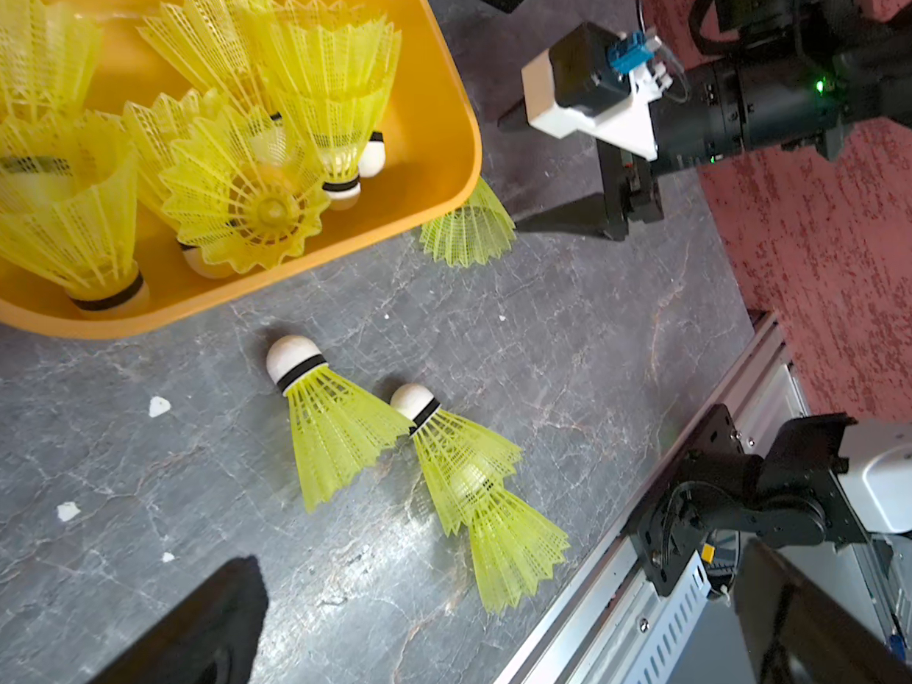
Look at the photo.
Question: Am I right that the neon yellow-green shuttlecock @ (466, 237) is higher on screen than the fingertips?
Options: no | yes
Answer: yes

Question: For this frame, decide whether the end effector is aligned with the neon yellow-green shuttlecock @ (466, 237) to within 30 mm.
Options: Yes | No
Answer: No

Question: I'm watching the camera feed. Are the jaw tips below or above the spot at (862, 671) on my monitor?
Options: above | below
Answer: above

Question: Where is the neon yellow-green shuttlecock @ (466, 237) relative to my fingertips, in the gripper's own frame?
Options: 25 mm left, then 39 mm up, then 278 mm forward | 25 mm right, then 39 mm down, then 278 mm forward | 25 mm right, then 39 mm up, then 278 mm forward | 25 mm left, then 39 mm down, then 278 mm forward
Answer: 25 mm left, then 39 mm down, then 278 mm forward

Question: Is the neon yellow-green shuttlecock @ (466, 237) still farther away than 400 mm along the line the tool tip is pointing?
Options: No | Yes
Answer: No

